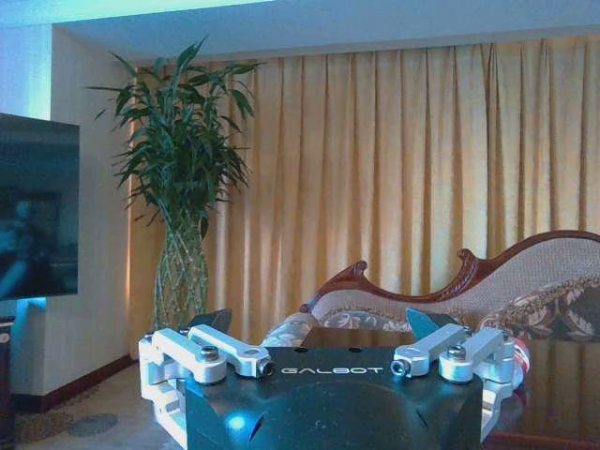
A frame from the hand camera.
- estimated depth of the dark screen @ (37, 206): 194.0 cm
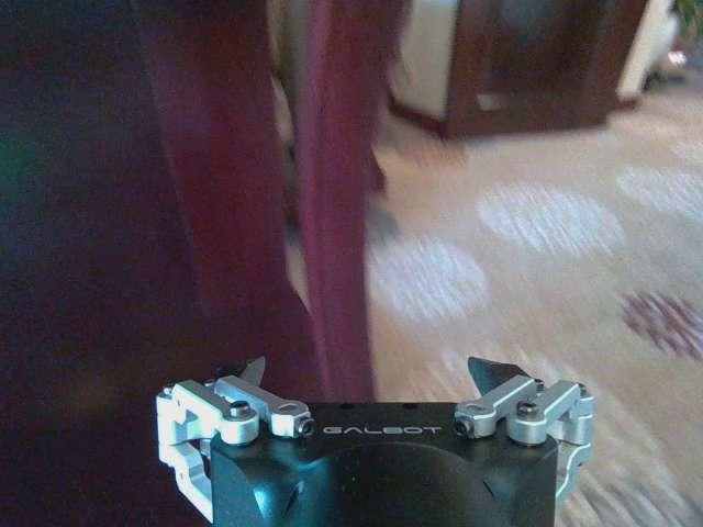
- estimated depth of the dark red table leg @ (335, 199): 41.8 cm
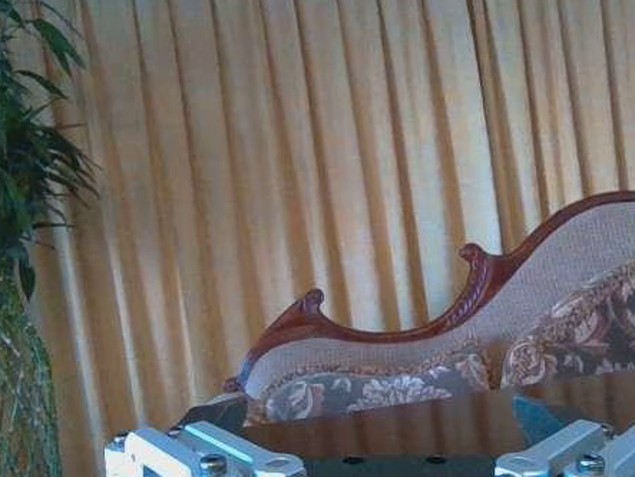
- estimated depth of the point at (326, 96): 248.6 cm
